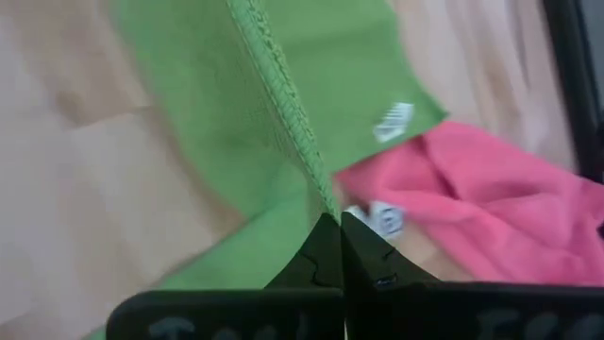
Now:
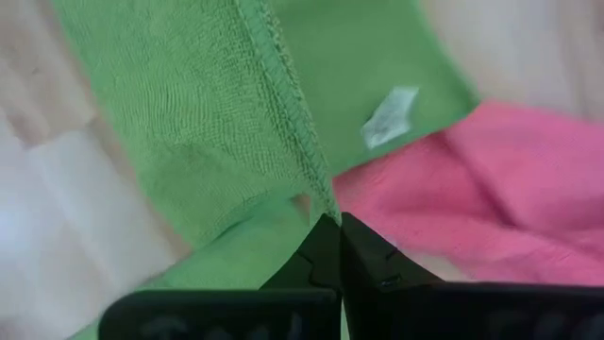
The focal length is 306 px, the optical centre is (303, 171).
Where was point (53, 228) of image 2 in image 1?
[88, 210]
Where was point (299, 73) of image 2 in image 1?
[326, 86]
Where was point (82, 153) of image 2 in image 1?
[132, 136]
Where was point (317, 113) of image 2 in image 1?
[338, 116]
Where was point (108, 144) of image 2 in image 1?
[160, 129]
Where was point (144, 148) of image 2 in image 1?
[197, 135]
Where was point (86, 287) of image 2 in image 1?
[117, 273]
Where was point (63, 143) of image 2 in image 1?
[113, 125]
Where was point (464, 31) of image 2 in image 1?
[424, 72]
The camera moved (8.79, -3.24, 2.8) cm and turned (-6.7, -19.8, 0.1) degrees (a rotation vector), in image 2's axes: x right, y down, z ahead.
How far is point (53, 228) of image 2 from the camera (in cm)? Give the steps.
Match in image 1: (88, 210)
Lens distortion: small
With the camera's turn undone = (88, 210) rotated by (6.7, 19.8, -0.1) degrees = (220, 171)
Disparity in x = 220 - 53 = 167 px
Pixels from centre = 220 - 303 = -83 px
Depth = (focal length × move right - pixels from centre × move ahead) / disparity = (306 × 8.79 - (-83) × 2.8) / 167 = (2689.74 - (-232.4)) / 167 = 2922.14 / 167 = 17.5 cm
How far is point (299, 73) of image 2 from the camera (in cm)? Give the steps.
Match in image 1: (326, 86)
Lens distortion: small
With the camera's turn undone = (326, 86) rotated by (6.7, 19.8, -0.1) degrees = (443, 35)
Disparity in x = 443 - 299 = 144 px
Pixels from centre = 443 - 303 = 140 px
Depth = (focal length × move right - pixels from centre × move ahead) / disparity = (306 × 8.79 - 140 × 2.8) / 144 = (2689.74 - 392) / 144 = 2297.74 / 144 = 16.0 cm
